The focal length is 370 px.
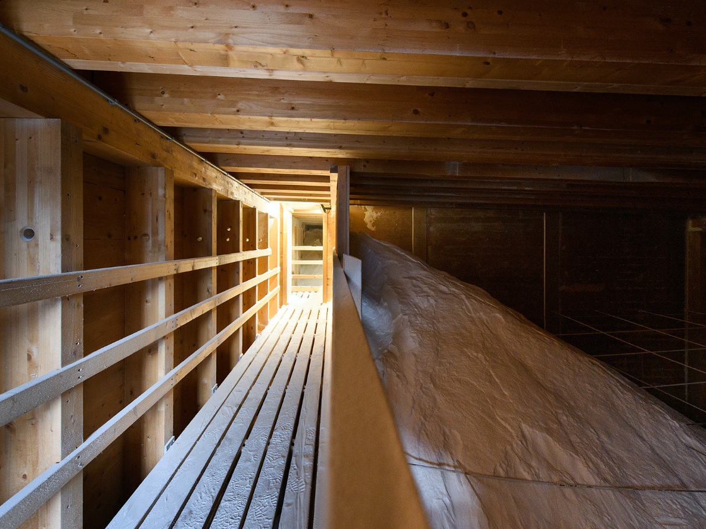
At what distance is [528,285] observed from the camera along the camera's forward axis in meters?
7.75

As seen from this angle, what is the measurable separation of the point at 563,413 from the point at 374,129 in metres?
2.00

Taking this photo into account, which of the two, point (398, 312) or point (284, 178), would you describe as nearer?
point (398, 312)

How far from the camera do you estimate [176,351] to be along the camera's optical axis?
3245mm

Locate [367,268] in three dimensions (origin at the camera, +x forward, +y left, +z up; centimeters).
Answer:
(326, -14, -4)

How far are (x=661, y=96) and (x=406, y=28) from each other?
78.7 inches

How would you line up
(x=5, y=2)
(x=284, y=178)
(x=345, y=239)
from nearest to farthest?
(x=5, y=2) → (x=345, y=239) → (x=284, y=178)

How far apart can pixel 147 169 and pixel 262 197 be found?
291cm

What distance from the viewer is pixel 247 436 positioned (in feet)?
6.91

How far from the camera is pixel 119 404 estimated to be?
2.49 metres

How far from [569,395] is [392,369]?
948 mm

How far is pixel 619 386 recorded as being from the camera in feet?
6.58

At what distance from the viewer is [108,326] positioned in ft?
7.78

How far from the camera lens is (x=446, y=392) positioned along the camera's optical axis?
5.87 ft

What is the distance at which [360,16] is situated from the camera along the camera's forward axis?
1.48 metres

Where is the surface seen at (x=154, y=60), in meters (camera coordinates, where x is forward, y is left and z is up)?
(1.59, 0.84, 0.86)

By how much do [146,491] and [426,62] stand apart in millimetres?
2239

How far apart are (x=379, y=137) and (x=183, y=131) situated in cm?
151

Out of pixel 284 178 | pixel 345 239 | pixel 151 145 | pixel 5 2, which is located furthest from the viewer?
pixel 284 178

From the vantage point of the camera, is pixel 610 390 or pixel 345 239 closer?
pixel 610 390

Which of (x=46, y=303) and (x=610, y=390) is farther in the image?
(x=610, y=390)

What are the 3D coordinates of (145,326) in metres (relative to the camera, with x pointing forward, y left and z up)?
(2.55, 1.40, -0.42)

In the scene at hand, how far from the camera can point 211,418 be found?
231 cm
